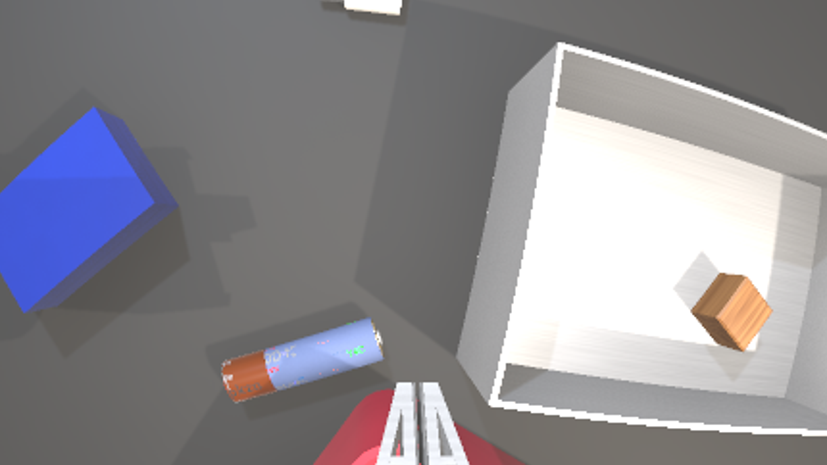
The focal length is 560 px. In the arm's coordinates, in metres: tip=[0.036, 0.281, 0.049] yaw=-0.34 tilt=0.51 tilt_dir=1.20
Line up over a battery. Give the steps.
Battery: pixel (302, 360)
Spot straight below the gripper: (397, 330)
Offset right in the picture: about -0.038 m
Offset up in the picture: about -0.009 m
Picture right, in the arm's axes = (cos(yaw), sin(yaw)) = (cos(-0.34), sin(-0.34)) = (0.943, -0.333)
Picture up, in the arm's axes = (-sin(yaw), cos(yaw)) = (0.333, 0.943)
Move = offset right * picture right + offset up * picture up = -0.038 * (0.943, -0.333) + (-0.009) * (0.333, 0.943) = (-0.039, 0.004) m
New position = tip + move = (0.036, 0.281) + (-0.039, 0.004) = (-0.003, 0.285) m
Distance to move = sqrt((-0.039)^2 + 0.004^2) = 0.039 m
Lined up before moving (within 0.02 m)? 0.039 >= 0.02, so no
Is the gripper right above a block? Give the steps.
Block: pixel (74, 210)
Spot straight below the gripper: (397, 330)
Offset right in the picture: about -0.133 m
Offset up in the picture: about 0.048 m
Picture right, in the arm's axes = (cos(yaw), sin(yaw)) = (cos(-0.34), sin(-0.34)) = (0.943, -0.333)
Picture up, in the arm's axes = (-sin(yaw), cos(yaw)) = (0.333, 0.943)
Move = offset right * picture right + offset up * picture up = -0.133 * (0.943, -0.333) + 0.048 * (0.333, 0.943) = (-0.109, 0.090) m
New position = tip + move = (0.036, 0.281) + (-0.109, 0.090) = (-0.073, 0.371) m
Distance to move = sqrt((-0.109)^2 + 0.090^2) = 0.141 m
Lined up (within 0.02 m)? 0.141 >= 0.02, so no
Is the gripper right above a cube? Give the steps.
Cube: pixel (731, 310)
Spot straight below the gripper: (397, 330)
Offset right in the picture: about 0.145 m
Offset up in the picture: about 0.008 m
Picture right, in the arm's axes = (cos(yaw), sin(yaw)) = (cos(-0.34), sin(-0.34)) = (0.943, -0.333)
Picture up, in the arm's axes = (-sin(yaw), cos(yaw)) = (0.333, 0.943)
Move = offset right * picture right + offset up * picture up = 0.145 * (0.943, -0.333) + 0.008 * (0.333, 0.943) = (0.139, -0.041) m
New position = tip + move = (0.036, 0.281) + (0.139, -0.041) = (0.175, 0.240) m
Distance to move = sqrt(0.139^2 + (-0.041)^2) = 0.145 m
Lined up (within 0.02 m)? 0.145 >= 0.02, so no
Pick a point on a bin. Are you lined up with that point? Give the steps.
Bin: pixel (660, 243)
Spot straight below the gripper: (397, 330)
Offset right in the picture: about 0.120 m
Offset up in the picture: about 0.037 m
Picture right, in the arm's axes = (cos(yaw), sin(yaw)) = (cos(-0.34), sin(-0.34)) = (0.943, -0.333)
Picture up, in the arm's axes = (-sin(yaw), cos(yaw)) = (0.333, 0.943)
Move = offset right * picture right + offset up * picture up = 0.120 * (0.943, -0.333) + 0.037 * (0.333, 0.943) = (0.125, -0.005) m
New position = tip + move = (0.036, 0.281) + (0.125, -0.005) = (0.161, 0.276) m
Distance to move = sqrt(0.125^2 + (-0.005)^2) = 0.125 m
Lined up (within 0.02 m)? 0.125 >= 0.02, so no
